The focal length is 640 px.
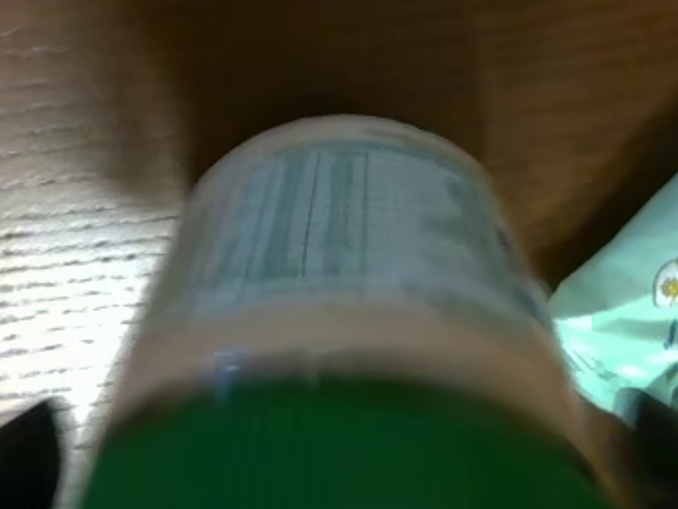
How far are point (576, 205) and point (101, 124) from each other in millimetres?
105

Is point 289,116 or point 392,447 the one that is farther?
point 289,116

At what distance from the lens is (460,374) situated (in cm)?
6.8

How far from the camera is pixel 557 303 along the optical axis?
14.0 cm

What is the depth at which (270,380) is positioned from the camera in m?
0.065

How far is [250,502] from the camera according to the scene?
5.6 cm

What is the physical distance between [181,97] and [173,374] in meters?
0.070

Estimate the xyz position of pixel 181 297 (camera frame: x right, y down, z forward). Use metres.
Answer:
(-0.020, 0.006, 0.083)

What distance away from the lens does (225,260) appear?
3.34 inches

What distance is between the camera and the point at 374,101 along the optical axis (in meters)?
0.130

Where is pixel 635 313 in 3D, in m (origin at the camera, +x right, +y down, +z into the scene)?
(0.063, 0.012, 0.137)

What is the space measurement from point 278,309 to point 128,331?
0.257 feet

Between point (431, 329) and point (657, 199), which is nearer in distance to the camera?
point (431, 329)

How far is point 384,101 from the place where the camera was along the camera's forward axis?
13.0cm

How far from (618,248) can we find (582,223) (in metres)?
0.014

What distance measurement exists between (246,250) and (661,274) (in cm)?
9.4

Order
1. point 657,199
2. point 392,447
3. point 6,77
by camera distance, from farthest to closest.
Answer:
1. point 657,199
2. point 6,77
3. point 392,447

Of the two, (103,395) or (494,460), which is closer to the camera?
(494,460)

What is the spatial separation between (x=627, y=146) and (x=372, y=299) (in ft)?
0.322

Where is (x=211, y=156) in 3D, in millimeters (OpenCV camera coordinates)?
(-26, -20, 128)

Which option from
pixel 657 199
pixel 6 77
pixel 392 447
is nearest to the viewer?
pixel 392 447

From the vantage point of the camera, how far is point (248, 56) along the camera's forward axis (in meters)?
0.122

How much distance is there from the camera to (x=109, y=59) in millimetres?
118
